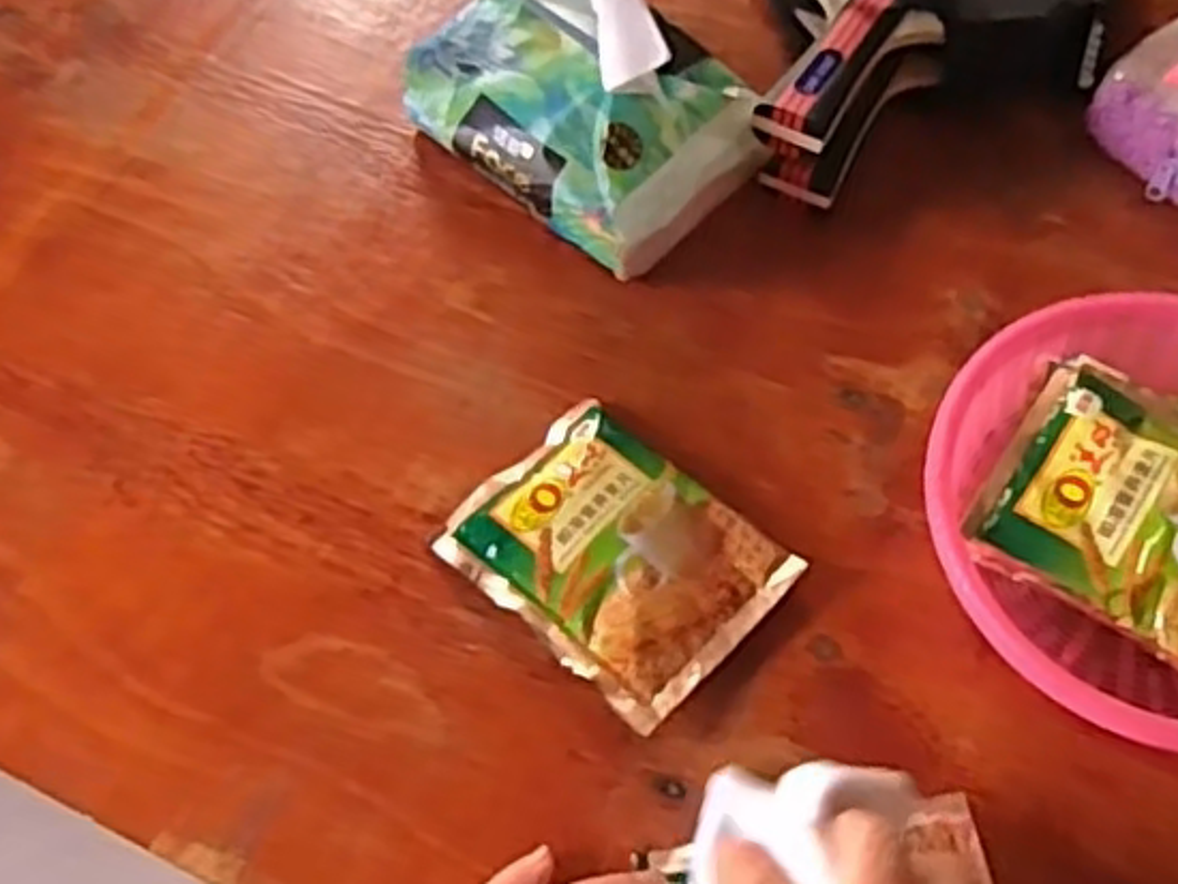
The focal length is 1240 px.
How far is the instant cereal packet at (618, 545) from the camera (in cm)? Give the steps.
Edge pixels: (502, 468), (721, 663)
Real size: about 11.0 cm
Size in the image = sqrt((721 - 502)^2 + (663 - 468)^2) = 293 px
Depth = focal length * real size / size in the image = 1240 * 11.0 / 293 = 46.6 cm
